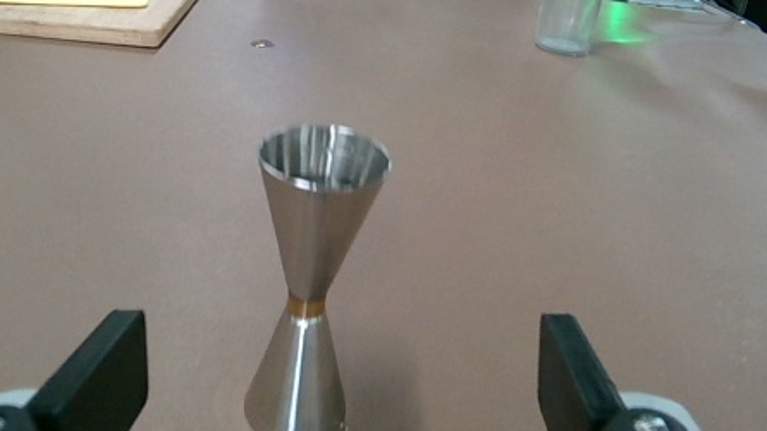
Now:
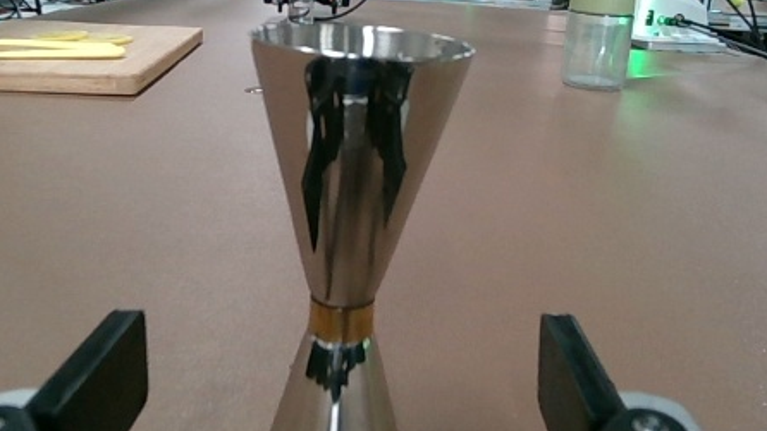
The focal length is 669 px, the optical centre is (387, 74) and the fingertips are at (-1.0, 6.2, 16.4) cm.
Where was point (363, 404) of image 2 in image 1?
[317, 366]
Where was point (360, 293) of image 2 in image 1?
[318, 289]
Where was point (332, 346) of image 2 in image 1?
[299, 322]
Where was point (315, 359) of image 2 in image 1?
[288, 329]
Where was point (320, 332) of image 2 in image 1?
[292, 311]
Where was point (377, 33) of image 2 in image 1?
[337, 138]
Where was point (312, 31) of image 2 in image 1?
[295, 142]
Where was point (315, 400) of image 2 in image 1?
[285, 364]
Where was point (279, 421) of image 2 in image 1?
[263, 368]
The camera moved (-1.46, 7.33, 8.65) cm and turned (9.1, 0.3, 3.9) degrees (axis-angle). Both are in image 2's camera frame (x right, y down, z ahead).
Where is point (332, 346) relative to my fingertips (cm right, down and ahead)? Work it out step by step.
Same point in image 1: (299, 322)
Lens distortion: small
Corrected for the turn = (299, 322) rotated by (-9.1, -0.3, -3.9) degrees = (311, 458)
Disparity in y = 458 - 346 = 112 px
Pixels from centre = 458 - 74 = 384 px
Depth = (focal length × move down - pixels from centre × move ahead) / disparity = (669 × 7.33 - 384 × 8.65) / 112 = (4903.77 - 3321.6) / 112 = 1582.17 / 112 = 14.1 cm
Right of the camera = (x - centre x) × depth / focal length = (332 - 387) × 14.1 / 669 = -1.2 cm
Down from the camera = (y - centre y) × depth / focal length = (346 - 74) × 14.1 / 669 = 5.7 cm
Offset = (right, down, depth) - fingertips = (-1.2, 5.7, 14.1) - (-1.0, 6.2, 16.4) = (-0.2, -0.5, -2.3) cm
Between the fingers? yes
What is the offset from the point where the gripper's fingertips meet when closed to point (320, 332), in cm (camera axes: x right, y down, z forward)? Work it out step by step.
Same point in image 1: (292, 311)
Lens distortion: small
Corrected for the turn = (292, 311) rotated by (-9.1, -0.3, -3.9) degrees = (303, 446)
Disparity in y = 446 - 332 = 114 px
Pixels from centre = 446 - 74 = 372 px
Depth = (focal length × move down - pixels from centre × move ahead) / disparity = (669 × 7.33 - 372 × 8.65) / 114 = (4903.77 - 3217.8) / 114 = 1685.97 / 114 = 14.8 cm
Right of the camera = (x - centre x) × depth / focal length = (320 - 387) × 14.8 / 669 = -1.5 cm
Down from the camera = (y - centre y) × depth / focal length = (332 - 74) × 14.8 / 669 = 5.7 cm
Offset = (right, down, depth) - fingertips = (-1.5, 5.7, 14.8) - (-1.0, 6.2, 16.4) = (-0.5, -0.5, -1.6) cm
Between the fingers? yes
